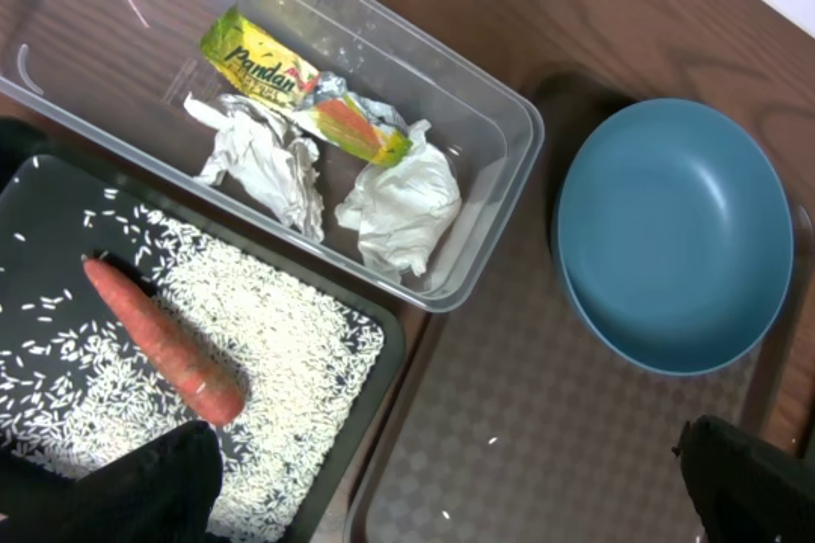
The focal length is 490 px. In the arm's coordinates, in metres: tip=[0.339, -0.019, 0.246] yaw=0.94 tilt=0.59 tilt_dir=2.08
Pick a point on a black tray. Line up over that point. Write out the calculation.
Black tray: at (2, 144)
Going straight down, the gripper lands at: (346, 345)
Offset right in the image ≈ -0.195 m
Offset up in the image ≈ 0.115 m
Image right, in the arm's axes = (cos(yaw), sin(yaw)) = (cos(0.94), sin(0.94)) = (0.590, 0.808)
Image up, in the arm's axes = (-sin(yaw), cos(yaw)) = (-0.808, 0.590)
Move = offset right · image right + offset up · image up = -0.195 · (0.590, 0.808) + 0.115 · (-0.808, 0.590) = (-0.208, -0.090) m
Goal = tip + move = (0.339, -0.019) + (-0.208, -0.090) = (0.131, -0.109) m
Distance to move = √((-0.208)² + (-0.090)²) = 0.227 m
Lined up to begin with (within 0.02 m)? 0.227 ≥ 0.02, so no
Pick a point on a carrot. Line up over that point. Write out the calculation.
Carrot: at (210, 392)
Going straight down, the gripper lands at: (346, 345)
Offset right in the image ≈ -0.081 m
Offset up in the image ≈ -0.026 m
Image right, in the arm's axes = (cos(yaw), sin(yaw)) = (cos(0.94), sin(0.94)) = (0.590, 0.808)
Image up, in the arm's axes = (-sin(yaw), cos(yaw)) = (-0.808, 0.590)
Move = offset right · image right + offset up · image up = -0.081 · (0.590, 0.808) + (-0.026) · (-0.808, 0.590) = (-0.027, -0.081) m
Goal = tip + move = (0.339, -0.019) + (-0.027, -0.081) = (0.312, -0.100) m
Distance to move = √((-0.027)² + (-0.081)²) = 0.085 m
Lined up to begin with (within 0.02 m)? 0.085 ≥ 0.02, so no
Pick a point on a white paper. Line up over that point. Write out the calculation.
White paper: at (264, 153)
Going straight down, the gripper lands at: (346, 345)
Offset right in the image ≈ -0.054 m
Offset up in the image ≈ 0.119 m
Image right, in the arm's axes = (cos(yaw), sin(yaw)) = (cos(0.94), sin(0.94)) = (0.590, 0.808)
Image up, in the arm's axes = (-sin(yaw), cos(yaw)) = (-0.808, 0.590)
Move = offset right · image right + offset up · image up = -0.054 · (0.590, 0.808) + 0.119 · (-0.808, 0.590) = (-0.128, 0.027) m
Goal = tip + move = (0.339, -0.019) + (-0.128, 0.027) = (0.211, 0.008) m
Distance to move = √((-0.128)² + 0.027²) = 0.131 m
Lined up to begin with (within 0.02 m)? 0.131 ≥ 0.02, so no
